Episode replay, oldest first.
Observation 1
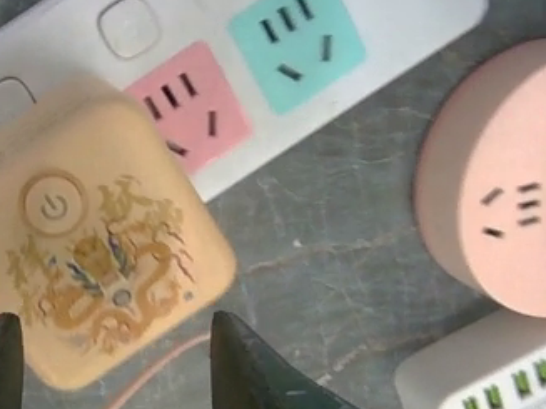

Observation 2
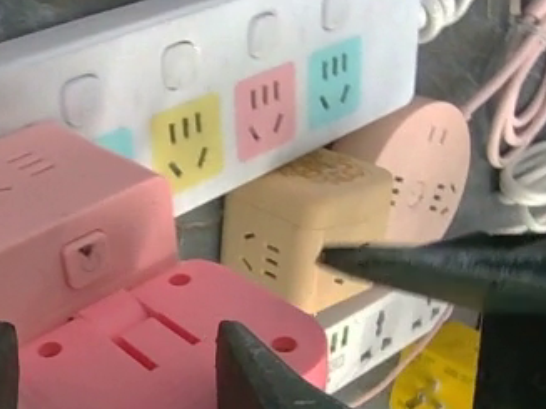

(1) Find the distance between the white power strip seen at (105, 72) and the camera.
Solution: 9.2 inches
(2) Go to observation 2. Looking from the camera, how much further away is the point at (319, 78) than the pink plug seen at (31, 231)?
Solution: 6.2 inches
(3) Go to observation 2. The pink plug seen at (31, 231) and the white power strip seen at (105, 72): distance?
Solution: 3.5 inches
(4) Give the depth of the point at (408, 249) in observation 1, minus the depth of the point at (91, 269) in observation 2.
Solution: 5.0 inches
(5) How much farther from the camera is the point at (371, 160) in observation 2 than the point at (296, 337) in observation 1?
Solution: 3.1 inches
